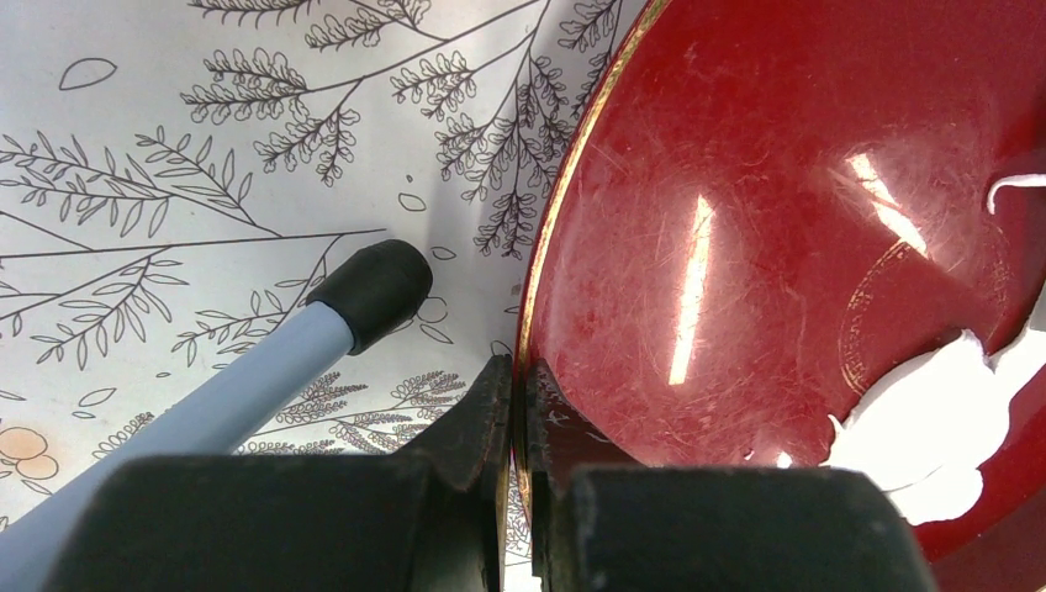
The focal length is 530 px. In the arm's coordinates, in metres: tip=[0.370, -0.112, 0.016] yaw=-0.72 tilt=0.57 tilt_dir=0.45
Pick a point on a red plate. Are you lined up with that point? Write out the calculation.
Red plate: at (775, 252)
Spot straight below the gripper: (514, 362)
Error right in the picture ≈ 0.079 m
Error up in the picture ≈ 0.028 m
Picture right, in the arm's axes = (cos(yaw), sin(yaw)) = (cos(-0.72), sin(-0.72)) = (0.752, -0.659)
Picture up, in the arm's axes = (-sin(yaw), cos(yaw)) = (0.659, 0.752)
Move = error right × picture right + error up × picture up = 0.079 × (0.752, -0.659) + 0.028 × (0.659, 0.752) = (0.078, -0.031) m
Goal = tip + move = (0.370, -0.112) + (0.078, -0.031) = (0.448, -0.143) m
Length of the move = √(0.078² + (-0.031)²) = 0.084 m
Lined up (within 0.02 m)? 0.084 ≥ 0.02, so no
